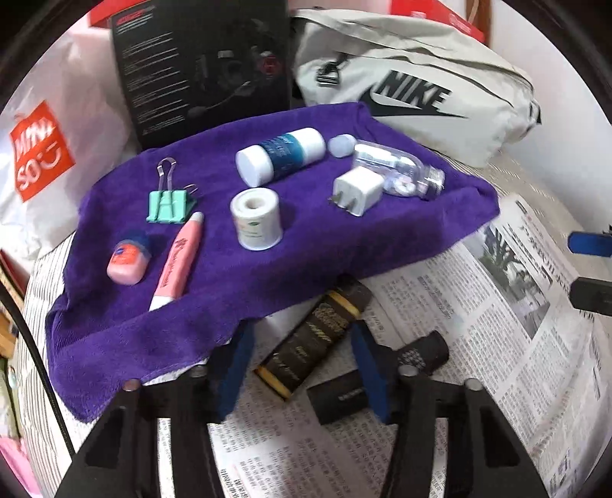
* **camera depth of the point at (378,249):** 125 millimeters.
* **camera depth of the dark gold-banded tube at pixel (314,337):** 114 millimeters.
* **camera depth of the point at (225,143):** 224 millimeters.
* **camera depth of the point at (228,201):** 185 millimeters.
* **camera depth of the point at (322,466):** 83 millimeters.
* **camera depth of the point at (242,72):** 205 millimeters.
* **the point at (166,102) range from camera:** 193 millimeters.
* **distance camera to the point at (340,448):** 88 millimeters.
